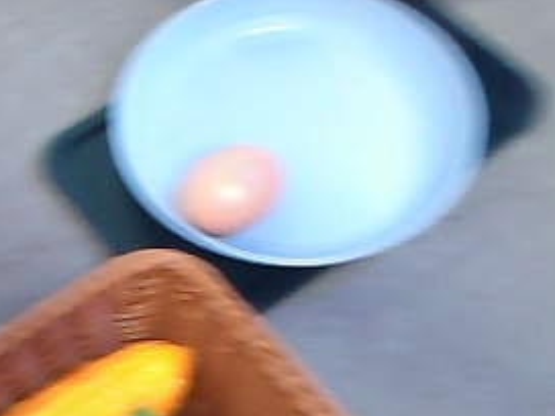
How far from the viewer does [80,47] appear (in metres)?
0.606

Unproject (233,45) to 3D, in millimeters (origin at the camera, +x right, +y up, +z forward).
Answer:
(-28, 102, 595)

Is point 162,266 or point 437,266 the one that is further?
point 437,266

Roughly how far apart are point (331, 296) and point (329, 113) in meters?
0.124

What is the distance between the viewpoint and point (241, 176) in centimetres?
50.1

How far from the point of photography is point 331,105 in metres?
0.579

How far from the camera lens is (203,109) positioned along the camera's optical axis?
0.573 meters

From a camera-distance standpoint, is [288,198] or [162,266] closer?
[162,266]

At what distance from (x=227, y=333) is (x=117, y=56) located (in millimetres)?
249

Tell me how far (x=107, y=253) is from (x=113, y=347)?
3.19 inches

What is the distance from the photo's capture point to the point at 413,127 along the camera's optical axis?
1.867 feet

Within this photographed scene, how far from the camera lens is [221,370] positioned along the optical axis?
438 mm

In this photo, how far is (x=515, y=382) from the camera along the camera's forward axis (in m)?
0.488

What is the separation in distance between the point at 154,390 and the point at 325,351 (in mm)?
109

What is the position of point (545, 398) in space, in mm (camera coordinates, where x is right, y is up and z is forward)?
(136, -98, 484)

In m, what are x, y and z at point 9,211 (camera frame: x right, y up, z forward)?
(-0.157, -0.001, 0.532)

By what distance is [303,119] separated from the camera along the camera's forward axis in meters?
0.573

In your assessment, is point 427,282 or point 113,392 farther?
point 427,282

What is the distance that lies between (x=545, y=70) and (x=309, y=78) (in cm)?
14.8

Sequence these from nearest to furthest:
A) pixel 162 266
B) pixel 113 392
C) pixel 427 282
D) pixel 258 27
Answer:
pixel 113 392 < pixel 162 266 < pixel 427 282 < pixel 258 27

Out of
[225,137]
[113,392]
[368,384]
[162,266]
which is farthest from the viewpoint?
[225,137]

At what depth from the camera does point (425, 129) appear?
56.6cm

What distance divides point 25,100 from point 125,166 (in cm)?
10.4
